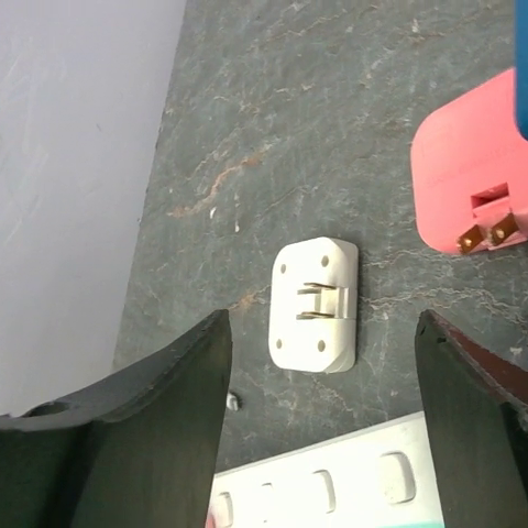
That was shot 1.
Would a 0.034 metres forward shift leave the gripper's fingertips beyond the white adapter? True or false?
False.
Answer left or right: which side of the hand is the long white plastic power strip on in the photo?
Right.
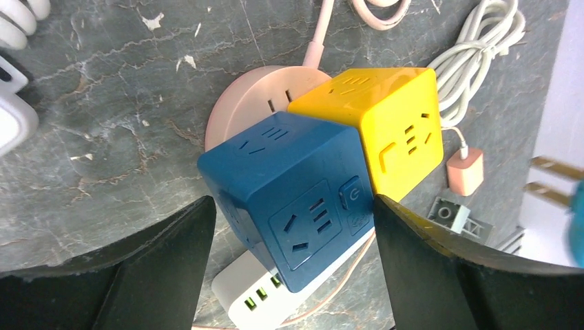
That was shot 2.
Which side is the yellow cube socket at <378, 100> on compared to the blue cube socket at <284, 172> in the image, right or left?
Right.
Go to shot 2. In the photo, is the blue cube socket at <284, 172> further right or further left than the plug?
Left.
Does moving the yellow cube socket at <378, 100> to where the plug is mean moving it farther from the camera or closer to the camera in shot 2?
Farther.
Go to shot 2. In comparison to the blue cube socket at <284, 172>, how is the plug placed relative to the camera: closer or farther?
Farther.
